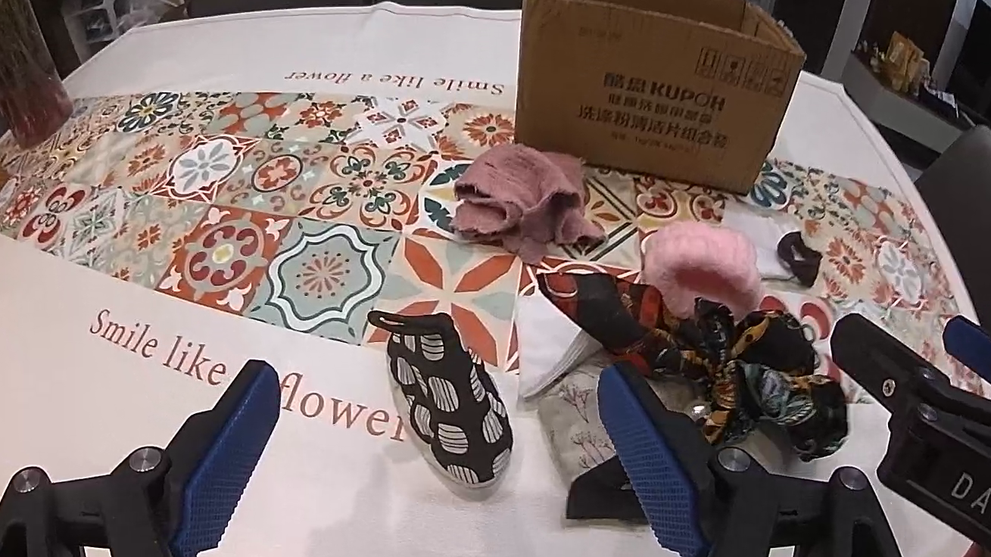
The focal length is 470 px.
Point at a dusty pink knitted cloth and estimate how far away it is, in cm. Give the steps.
Location: (520, 196)
Opposite edges: (454, 187), (590, 219)
Span in pixels = √((590 − 454)² + (219 − 187)²) = 140 px
Physical span ≈ 10.5 cm
Depth = focal length × physical span ÷ span in pixels = 470 × 10.5 ÷ 140 = 35.2 cm
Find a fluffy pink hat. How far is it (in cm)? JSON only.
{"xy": [702, 268], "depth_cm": 25.4}
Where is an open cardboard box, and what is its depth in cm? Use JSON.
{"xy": [656, 90], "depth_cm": 31.7}
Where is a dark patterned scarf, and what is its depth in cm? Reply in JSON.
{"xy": [747, 378], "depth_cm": 20.8}
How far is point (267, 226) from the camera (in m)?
0.360
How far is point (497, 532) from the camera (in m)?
0.206
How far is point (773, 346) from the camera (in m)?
0.222
